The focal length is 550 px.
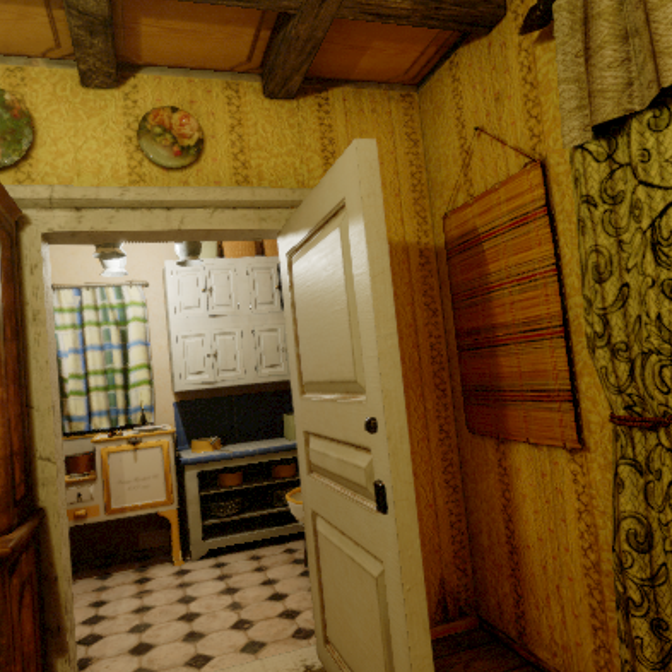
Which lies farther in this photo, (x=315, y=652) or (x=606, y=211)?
(x=315, y=652)

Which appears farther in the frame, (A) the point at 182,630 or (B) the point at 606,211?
(A) the point at 182,630

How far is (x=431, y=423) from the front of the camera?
289cm

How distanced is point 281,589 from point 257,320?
7.21ft

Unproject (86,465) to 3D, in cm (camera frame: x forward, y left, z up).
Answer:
(440, 203, -106)

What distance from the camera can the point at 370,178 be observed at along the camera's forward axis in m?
1.73

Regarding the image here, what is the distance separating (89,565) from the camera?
448 centimetres

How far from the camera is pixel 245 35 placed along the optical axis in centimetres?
243

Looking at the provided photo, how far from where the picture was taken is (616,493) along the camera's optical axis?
1.84m

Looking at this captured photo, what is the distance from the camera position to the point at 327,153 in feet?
9.32

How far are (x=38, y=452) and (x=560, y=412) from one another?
2.12 metres

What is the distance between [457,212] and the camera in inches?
107

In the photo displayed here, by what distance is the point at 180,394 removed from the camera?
5002 millimetres

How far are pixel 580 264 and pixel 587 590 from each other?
1.25 meters

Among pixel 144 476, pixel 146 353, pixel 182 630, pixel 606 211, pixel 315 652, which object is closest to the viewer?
pixel 606 211

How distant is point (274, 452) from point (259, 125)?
8.99ft

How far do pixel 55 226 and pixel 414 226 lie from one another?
176 cm

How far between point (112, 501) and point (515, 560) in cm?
302

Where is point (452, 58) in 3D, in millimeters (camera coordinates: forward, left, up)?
(2712, -571, 1365)

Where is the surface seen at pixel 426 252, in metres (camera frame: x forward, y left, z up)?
(2.98, -0.49, 0.45)

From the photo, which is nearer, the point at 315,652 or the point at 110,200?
the point at 110,200

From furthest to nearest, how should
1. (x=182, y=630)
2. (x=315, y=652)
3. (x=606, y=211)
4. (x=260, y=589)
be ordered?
(x=260, y=589)
(x=182, y=630)
(x=315, y=652)
(x=606, y=211)

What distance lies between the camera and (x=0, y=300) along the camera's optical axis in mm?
1955
